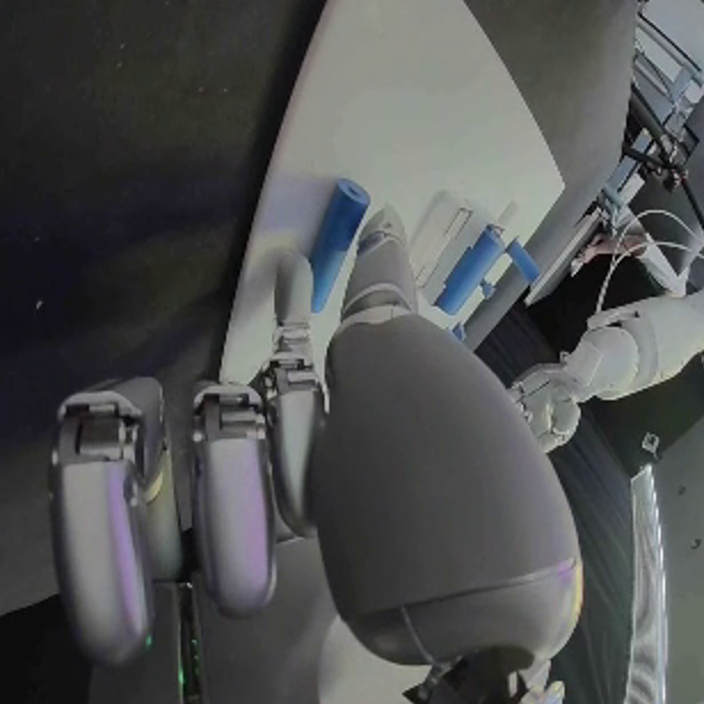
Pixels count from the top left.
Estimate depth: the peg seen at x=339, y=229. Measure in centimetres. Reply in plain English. From the viewpoint of this photo, the peg seen at x=339, y=229 is 11.2 cm away.
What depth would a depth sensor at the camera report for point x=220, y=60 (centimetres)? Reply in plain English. The camera sees point x=220, y=60 at a depth of 6.2 cm.
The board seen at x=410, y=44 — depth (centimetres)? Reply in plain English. Along the camera's viewing axis, the board seen at x=410, y=44 is 8.7 cm out.
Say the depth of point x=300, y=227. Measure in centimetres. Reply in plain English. Relative to the camera, point x=300, y=227 sits at a depth of 11.8 cm.
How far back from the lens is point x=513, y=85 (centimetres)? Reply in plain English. In camera coordinates, point x=513, y=85 has a depth of 13.4 cm.
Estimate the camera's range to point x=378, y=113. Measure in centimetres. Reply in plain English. The distance between the lens and point x=378, y=113 is 10.1 cm.
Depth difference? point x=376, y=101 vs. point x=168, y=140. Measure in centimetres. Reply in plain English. Along the optical axis, point x=376, y=101 is offset behind point x=168, y=140 by 2.9 cm.
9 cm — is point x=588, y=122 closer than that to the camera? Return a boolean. false
